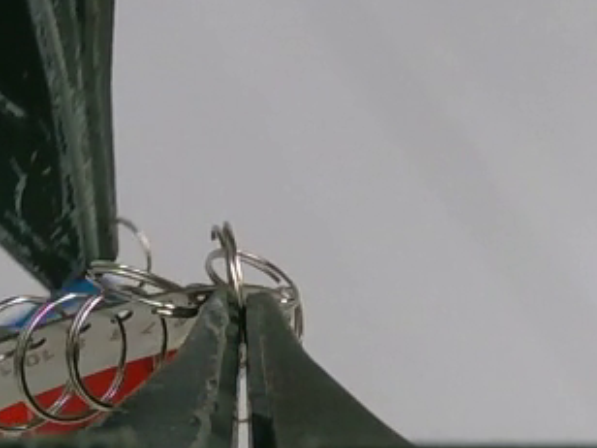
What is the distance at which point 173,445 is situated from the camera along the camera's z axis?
0.242ft

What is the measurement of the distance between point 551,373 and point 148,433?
0.62 metres

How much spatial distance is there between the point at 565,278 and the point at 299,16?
367mm

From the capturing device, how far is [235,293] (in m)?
0.14

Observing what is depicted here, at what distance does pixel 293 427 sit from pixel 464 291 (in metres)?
0.62

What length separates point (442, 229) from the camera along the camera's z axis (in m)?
0.70

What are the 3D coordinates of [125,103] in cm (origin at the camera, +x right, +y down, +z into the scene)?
(-18.6, -12.9, 79.8)

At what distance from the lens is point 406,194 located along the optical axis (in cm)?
71.1

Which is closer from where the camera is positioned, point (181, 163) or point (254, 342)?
point (254, 342)

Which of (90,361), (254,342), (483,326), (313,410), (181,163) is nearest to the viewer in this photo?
(313,410)

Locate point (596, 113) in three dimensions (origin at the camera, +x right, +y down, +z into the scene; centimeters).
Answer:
(26.8, -10.0, 69.5)

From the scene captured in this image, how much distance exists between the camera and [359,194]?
71.9cm

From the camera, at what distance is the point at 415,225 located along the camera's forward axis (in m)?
0.70

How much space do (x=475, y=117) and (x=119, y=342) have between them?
622 mm

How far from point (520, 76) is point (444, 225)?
16.0cm

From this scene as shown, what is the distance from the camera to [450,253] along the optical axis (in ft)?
2.26

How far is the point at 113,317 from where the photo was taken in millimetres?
141

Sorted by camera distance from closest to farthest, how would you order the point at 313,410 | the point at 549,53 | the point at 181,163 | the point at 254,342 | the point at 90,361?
the point at 313,410 < the point at 254,342 < the point at 90,361 < the point at 549,53 < the point at 181,163

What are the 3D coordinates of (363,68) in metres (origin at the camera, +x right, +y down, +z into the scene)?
(0.064, -0.154, 0.752)

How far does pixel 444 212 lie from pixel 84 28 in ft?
1.89

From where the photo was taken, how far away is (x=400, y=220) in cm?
70.6

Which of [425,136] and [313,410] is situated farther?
[425,136]

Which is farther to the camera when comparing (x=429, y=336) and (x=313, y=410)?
(x=429, y=336)
